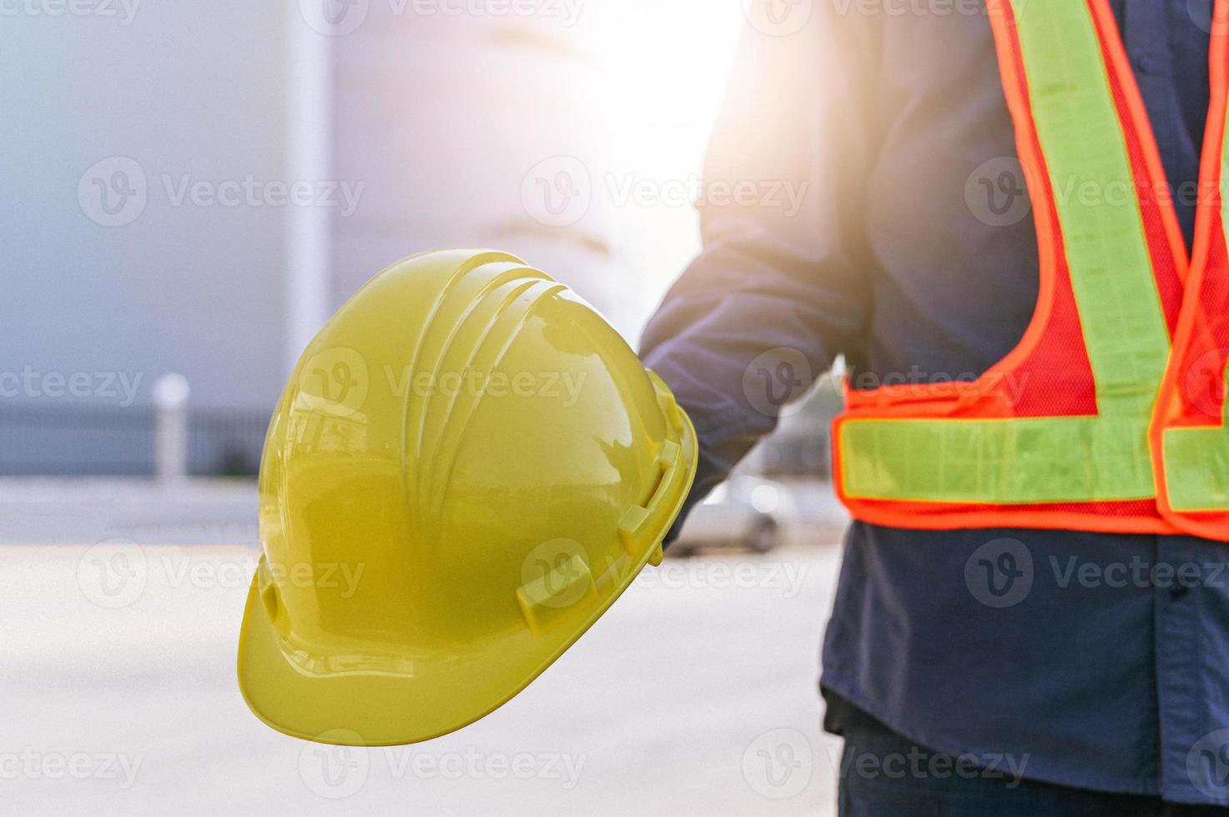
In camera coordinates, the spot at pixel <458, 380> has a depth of 0.88 m.
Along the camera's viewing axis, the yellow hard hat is 0.88 m out.
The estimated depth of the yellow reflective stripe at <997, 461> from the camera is 0.96 m.
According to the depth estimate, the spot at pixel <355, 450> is 0.89 m from the camera.
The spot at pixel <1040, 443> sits 0.95 m from the camera.
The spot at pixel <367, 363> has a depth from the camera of 0.89 m.
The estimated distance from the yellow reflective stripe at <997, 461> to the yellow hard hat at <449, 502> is 0.31 m.
